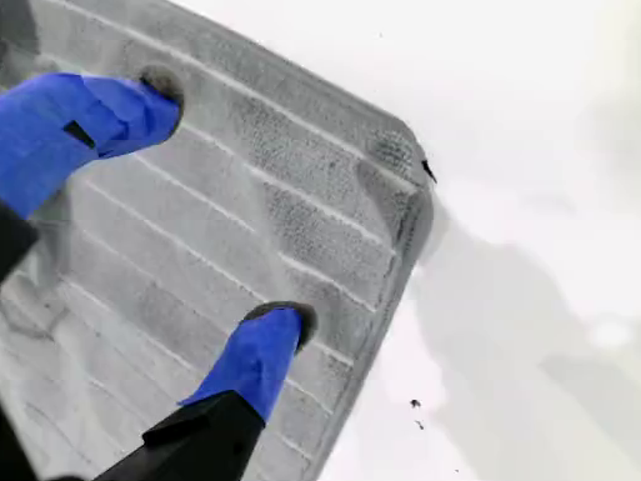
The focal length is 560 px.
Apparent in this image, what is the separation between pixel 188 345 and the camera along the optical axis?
251 millimetres

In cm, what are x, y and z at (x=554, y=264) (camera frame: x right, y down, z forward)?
(7.2, 0.7, 17.2)

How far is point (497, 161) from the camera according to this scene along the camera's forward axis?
171 mm

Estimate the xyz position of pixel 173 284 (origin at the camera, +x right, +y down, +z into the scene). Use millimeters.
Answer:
(-64, 19, 247)

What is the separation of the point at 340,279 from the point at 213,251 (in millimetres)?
57

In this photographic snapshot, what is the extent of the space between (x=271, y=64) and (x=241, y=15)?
0.02 meters

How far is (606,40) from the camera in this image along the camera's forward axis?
0.15 m

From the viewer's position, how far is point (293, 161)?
0.677 ft

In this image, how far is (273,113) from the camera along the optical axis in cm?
20.6

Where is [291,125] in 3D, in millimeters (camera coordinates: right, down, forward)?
(-10, -41, 204)

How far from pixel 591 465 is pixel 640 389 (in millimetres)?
31

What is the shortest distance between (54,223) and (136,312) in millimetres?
62

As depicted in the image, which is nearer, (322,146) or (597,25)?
(597,25)

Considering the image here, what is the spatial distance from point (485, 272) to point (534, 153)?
0.04 metres

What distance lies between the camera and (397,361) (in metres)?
0.21

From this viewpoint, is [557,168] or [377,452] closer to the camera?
[557,168]

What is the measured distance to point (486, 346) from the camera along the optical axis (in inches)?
7.45

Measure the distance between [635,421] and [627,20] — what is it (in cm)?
11.5

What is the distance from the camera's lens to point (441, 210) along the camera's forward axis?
0.18 metres

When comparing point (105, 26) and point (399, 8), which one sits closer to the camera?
point (399, 8)

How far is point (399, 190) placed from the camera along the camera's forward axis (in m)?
0.19
